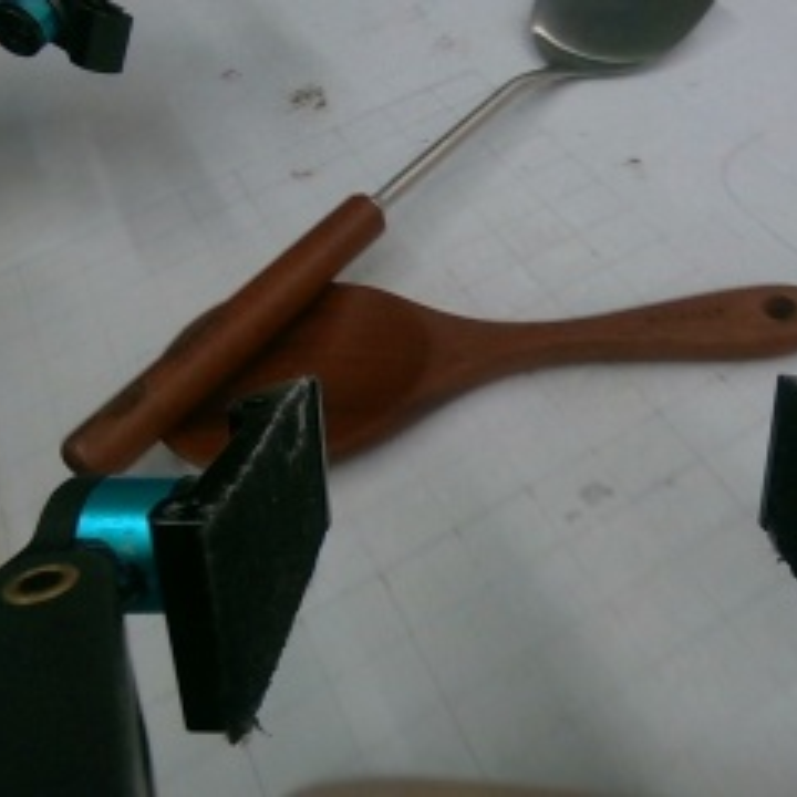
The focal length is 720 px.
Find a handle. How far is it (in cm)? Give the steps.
Pixel: (224, 340)
Edges: (78, 470), (373, 202)
Size in pixels = √((373 − 78)² + (470 − 202)²) = 399 px
Physical size ≈ 12.3 cm
Distance from the camera = focal length × physical size ÷ size in pixels = 720 × 12.3 ÷ 399 = 22.2 cm
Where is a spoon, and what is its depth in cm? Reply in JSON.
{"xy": [602, 38], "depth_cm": 32.4}
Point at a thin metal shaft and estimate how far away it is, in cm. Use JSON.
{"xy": [536, 74], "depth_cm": 31.9}
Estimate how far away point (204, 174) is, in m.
0.314
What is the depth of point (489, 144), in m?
0.302
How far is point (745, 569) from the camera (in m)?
0.189
